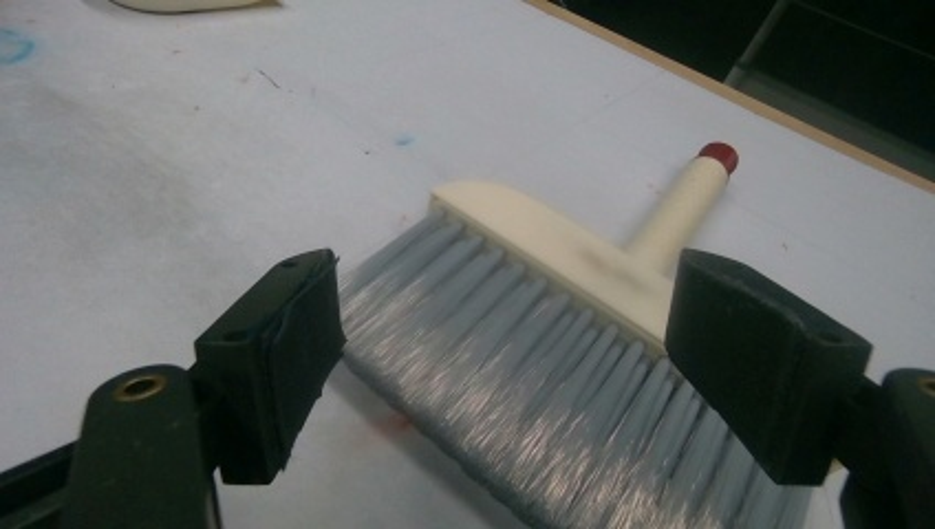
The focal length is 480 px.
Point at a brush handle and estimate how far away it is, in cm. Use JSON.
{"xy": [673, 223], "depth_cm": 21.2}
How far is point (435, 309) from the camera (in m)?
0.157
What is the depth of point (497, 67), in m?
0.334
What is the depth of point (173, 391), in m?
0.062
